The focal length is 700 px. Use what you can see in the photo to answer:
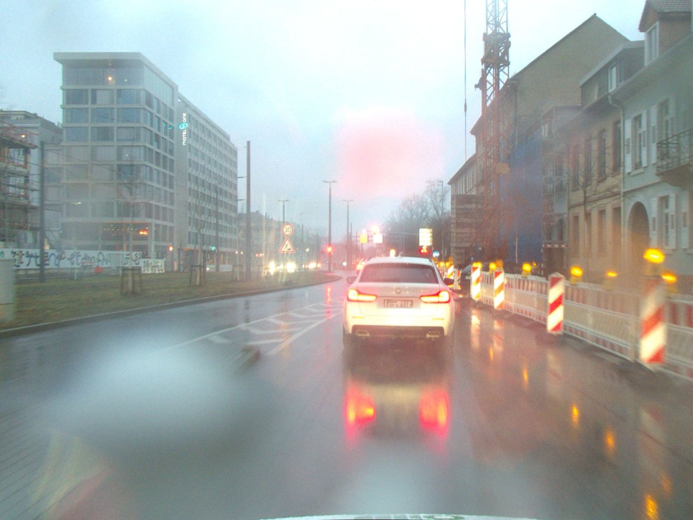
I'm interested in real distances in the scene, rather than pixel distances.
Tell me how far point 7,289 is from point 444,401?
900cm

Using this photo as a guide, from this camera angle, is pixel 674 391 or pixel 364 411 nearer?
pixel 674 391

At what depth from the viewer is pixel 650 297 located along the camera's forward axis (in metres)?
8.54

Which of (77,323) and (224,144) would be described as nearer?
(77,323)

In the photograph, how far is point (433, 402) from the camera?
10212 mm

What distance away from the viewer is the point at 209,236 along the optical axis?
3332 cm

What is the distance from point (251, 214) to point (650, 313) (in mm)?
26586

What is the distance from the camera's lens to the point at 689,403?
8002 mm

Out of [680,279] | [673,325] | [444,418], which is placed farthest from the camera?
[444,418]

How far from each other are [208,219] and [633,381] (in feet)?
99.2

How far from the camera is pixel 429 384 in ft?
33.5

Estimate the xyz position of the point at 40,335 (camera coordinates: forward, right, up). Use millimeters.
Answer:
(13448, -5781, -1354)

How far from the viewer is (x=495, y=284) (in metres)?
19.4

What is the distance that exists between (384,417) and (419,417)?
0.51 m

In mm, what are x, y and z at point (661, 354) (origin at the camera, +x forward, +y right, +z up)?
(8500, 3890, -1116)

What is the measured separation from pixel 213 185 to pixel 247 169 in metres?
1.75

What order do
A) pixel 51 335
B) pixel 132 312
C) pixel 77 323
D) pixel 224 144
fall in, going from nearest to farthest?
pixel 51 335, pixel 77 323, pixel 132 312, pixel 224 144

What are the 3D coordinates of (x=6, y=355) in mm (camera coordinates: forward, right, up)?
(13897, -6615, -1770)

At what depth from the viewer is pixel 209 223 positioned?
33469mm

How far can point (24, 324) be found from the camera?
13657 millimetres

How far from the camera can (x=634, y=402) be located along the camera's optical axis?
8.49 meters

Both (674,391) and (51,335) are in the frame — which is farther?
(51,335)

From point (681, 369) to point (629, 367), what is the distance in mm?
597
